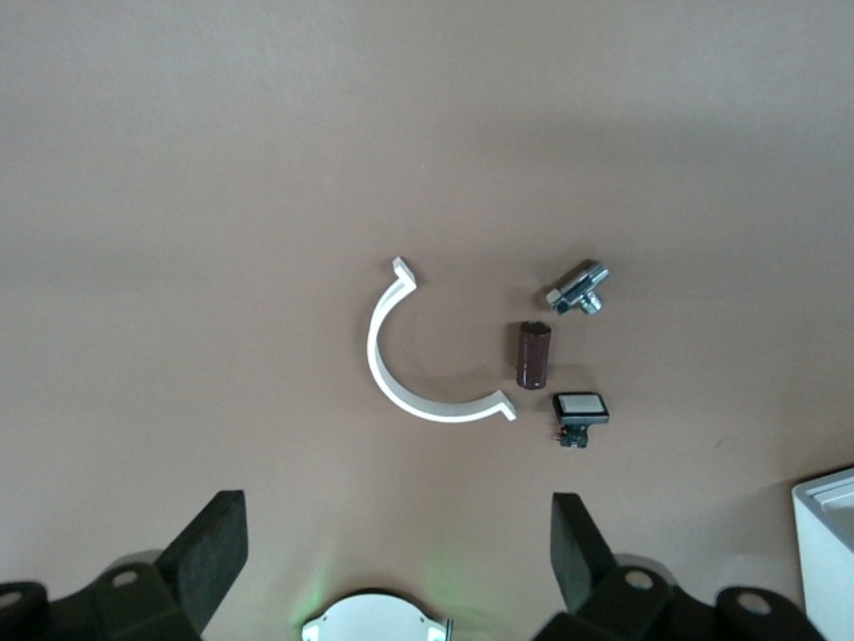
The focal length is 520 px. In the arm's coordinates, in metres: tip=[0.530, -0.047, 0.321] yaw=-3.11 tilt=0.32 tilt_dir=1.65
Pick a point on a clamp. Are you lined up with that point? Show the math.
Clamp: pixel (390, 382)
Going straight down, the gripper lands at: (412, 250)
Gap right in the image ≈ -0.026 m
Gap up in the image ≈ -0.131 m
Image right, in the arm's axes = (cos(yaw), sin(yaw)) = (cos(-3.11), sin(-3.11)) = (-1.000, -0.032)
Image up, in the arm's axes = (-sin(yaw), cos(yaw)) = (0.032, -1.000)
Move = gap right * image right + gap up * image up = -0.026 * (-1.000, -0.032) + (-0.131) * (0.032, -1.000) = (0.022, 0.132) m
Goal = tip + move = (0.530, -0.047) + (0.022, 0.132) = (0.552, 0.085) m
Distance to move = sqrt(0.022^2 + 0.132^2) = 0.134 m
Lined up (within 0.02 m)? 0.134 >= 0.02, so no
